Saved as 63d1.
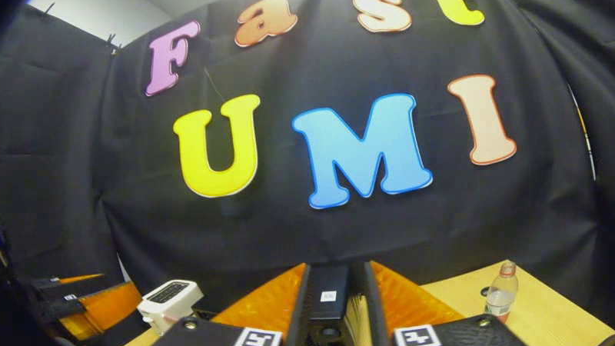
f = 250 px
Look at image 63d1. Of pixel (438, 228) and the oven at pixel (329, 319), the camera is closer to the oven at pixel (329, 319).
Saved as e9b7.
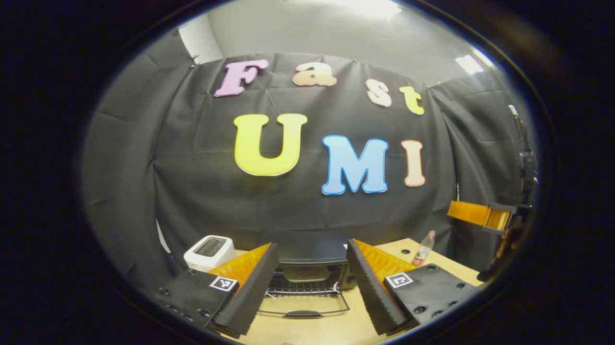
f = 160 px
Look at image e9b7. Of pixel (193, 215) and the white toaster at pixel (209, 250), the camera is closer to the white toaster at pixel (209, 250).
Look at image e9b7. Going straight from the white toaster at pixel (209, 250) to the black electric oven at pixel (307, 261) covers 0.357 metres.
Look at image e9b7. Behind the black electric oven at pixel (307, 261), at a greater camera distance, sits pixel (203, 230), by 0.267 metres.
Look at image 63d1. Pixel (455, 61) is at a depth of 0.590 metres.
